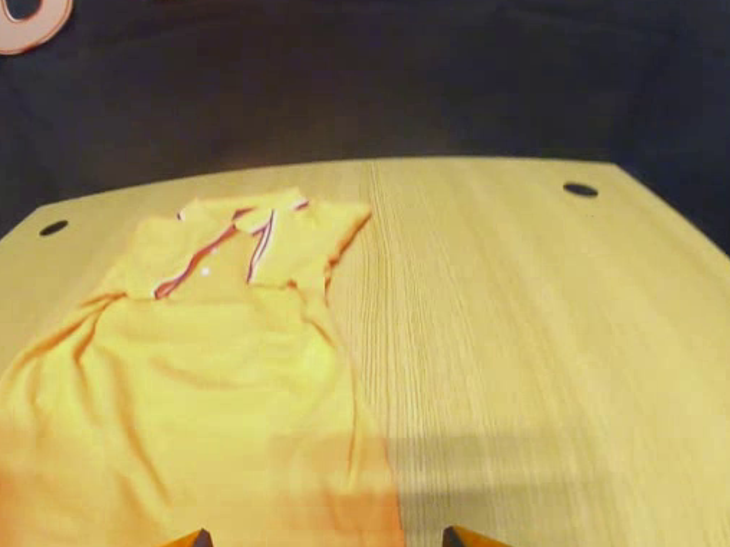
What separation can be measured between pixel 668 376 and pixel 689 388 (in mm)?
20

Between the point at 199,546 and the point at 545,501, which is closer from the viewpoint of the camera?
the point at 199,546

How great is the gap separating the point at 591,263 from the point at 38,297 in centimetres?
61.5

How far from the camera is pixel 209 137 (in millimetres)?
719

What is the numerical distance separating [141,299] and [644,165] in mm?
825

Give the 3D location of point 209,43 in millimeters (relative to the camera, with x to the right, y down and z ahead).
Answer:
(-221, -414, 602)

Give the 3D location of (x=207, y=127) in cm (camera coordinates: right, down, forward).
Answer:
(-25.1, -28.7, 70.6)

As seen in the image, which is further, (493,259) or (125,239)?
(125,239)

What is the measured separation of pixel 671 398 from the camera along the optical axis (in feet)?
0.864

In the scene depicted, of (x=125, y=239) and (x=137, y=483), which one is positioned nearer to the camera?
(x=137, y=483)

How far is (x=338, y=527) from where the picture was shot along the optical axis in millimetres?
201

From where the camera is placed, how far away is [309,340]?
33.7 cm

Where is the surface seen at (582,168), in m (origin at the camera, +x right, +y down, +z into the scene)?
(0.366, -0.211, 0.701)

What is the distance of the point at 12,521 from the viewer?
182mm

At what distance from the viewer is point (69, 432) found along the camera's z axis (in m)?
0.249

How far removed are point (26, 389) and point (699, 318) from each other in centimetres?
58.3

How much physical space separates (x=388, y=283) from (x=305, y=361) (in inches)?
5.28

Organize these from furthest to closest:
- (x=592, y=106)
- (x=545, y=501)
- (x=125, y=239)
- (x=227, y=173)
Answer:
(x=227, y=173) → (x=592, y=106) → (x=125, y=239) → (x=545, y=501)

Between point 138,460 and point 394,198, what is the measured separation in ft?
1.565

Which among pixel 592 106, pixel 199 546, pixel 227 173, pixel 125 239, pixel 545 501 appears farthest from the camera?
pixel 227 173

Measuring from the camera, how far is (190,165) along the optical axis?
0.756m

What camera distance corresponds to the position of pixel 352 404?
27.9 centimetres

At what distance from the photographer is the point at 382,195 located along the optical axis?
24.37 inches
